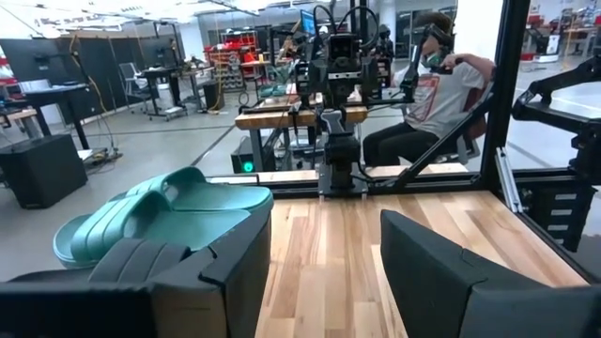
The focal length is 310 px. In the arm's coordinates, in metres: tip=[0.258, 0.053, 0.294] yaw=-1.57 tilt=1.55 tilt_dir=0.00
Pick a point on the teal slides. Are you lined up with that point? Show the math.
Teal slides: pixel (164, 211)
Where the gripper would land if it went straight down: below the picture
Offset right in the picture ≈ -0.219 m
Offset up in the picture ≈ 0.282 m
Picture right, in the arm's axes = (cos(yaw), sin(yaw)) = (cos(-1.57), sin(-1.57)) = (0.001, -1.000)
Picture up, in the arm's axes = (-sin(yaw), cos(yaw)) = (1.000, 0.001)
Move = offset right × picture right + offset up × picture up = -0.219 × (0.001, -1.000) + 0.282 × (1.000, 0.001) = (0.282, 0.219) m
New position = tip + move = (0.258, 0.053) + (0.282, 0.219) = (0.540, 0.272) m
Distance to move = √(0.282² + 0.219²) = 0.357 m
Lined up (within 0.02 m)? 0.357 ≥ 0.02, so no
